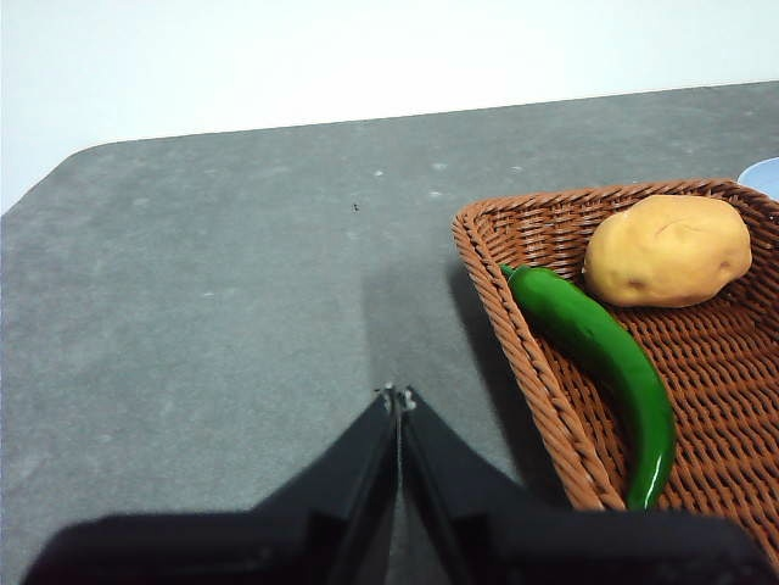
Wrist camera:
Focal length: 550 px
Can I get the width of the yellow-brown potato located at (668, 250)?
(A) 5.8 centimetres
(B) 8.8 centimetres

B

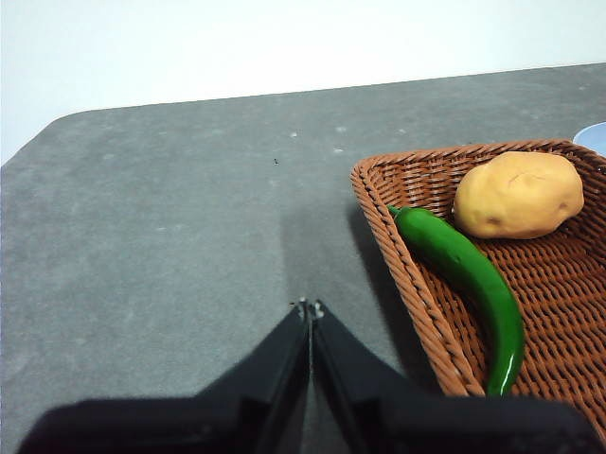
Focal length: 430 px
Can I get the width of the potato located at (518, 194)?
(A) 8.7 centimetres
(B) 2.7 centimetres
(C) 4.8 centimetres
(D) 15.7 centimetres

A

